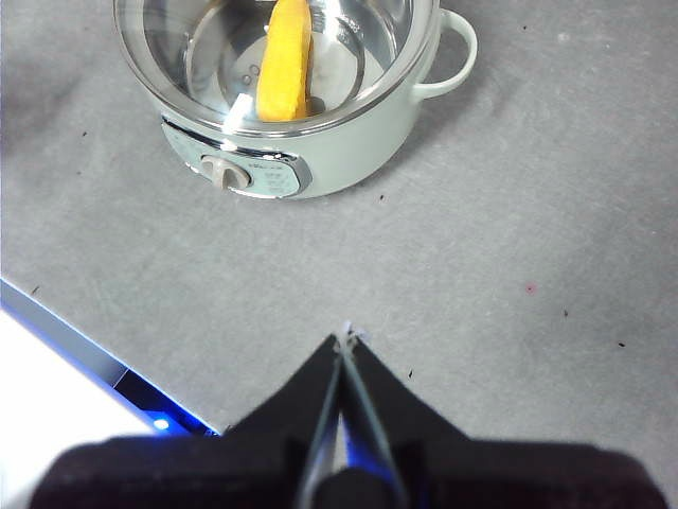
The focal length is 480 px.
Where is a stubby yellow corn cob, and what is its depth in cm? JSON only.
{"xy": [281, 89], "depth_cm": 37.9}
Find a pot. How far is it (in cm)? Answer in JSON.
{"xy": [194, 52], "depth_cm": 43.2}
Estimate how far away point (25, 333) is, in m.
0.43
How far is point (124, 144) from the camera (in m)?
0.47
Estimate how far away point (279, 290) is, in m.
0.43
